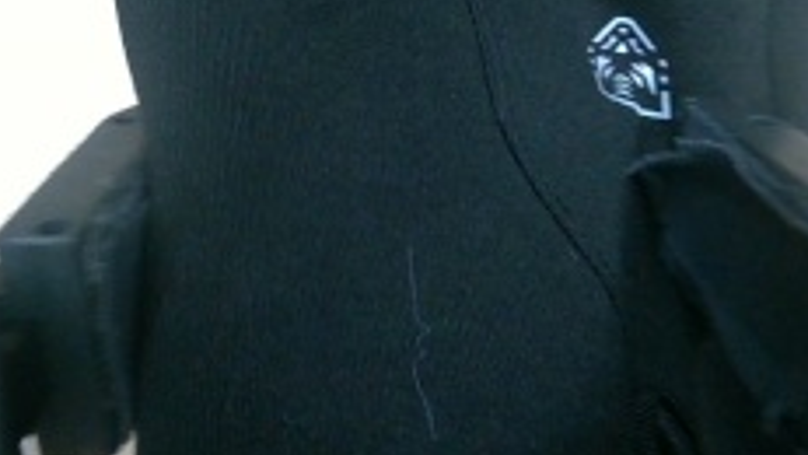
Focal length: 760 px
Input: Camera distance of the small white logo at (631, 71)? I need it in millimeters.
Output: 98 mm or so.
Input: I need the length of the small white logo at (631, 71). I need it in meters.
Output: Looks like 0.014 m.
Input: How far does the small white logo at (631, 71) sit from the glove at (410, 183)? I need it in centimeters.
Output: I'd say 3.3 cm.
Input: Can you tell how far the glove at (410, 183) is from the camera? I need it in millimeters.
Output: The camera is 93 mm from the glove at (410, 183).
